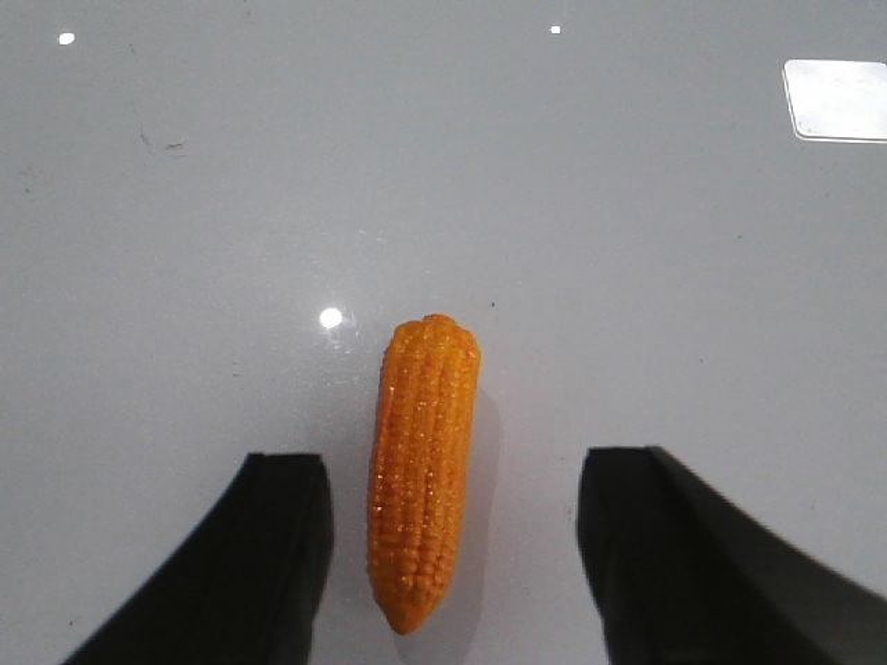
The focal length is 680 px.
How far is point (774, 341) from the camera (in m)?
0.351
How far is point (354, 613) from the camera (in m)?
0.296
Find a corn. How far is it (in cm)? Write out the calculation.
Pixel: (433, 356)
Endpoints: (400, 632), (436, 315)
Apparent size = sqrt((436 - 400)**2 + (632 - 315)**2) = 319 px
True size ~ 13.6 cm
Distance from the camera = focal length * true size / apparent size = 680 * 13.6 / 319 = 29.0 cm
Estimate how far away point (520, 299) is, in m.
0.370
